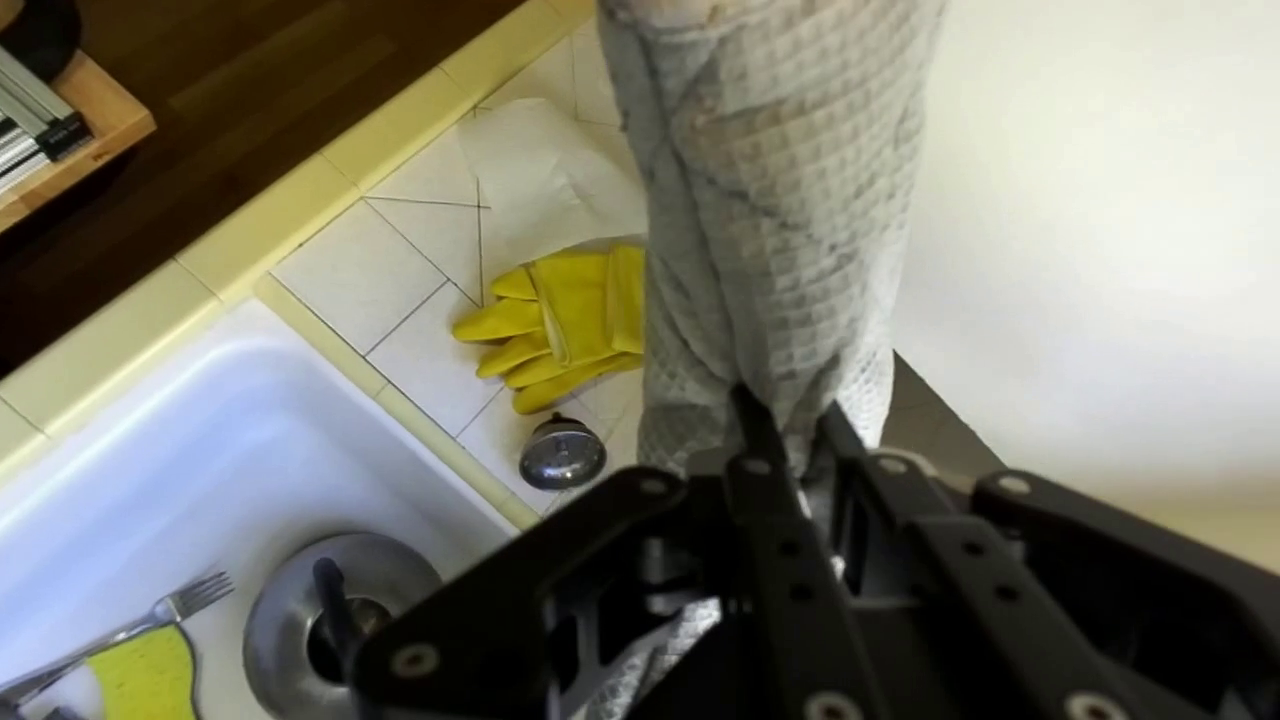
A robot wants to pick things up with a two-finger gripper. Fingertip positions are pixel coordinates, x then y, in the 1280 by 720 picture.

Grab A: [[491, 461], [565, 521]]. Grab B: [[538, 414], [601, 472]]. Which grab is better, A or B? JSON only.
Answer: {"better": "B", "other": "slips"}

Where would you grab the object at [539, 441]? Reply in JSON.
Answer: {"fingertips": [[525, 422], [598, 481]]}

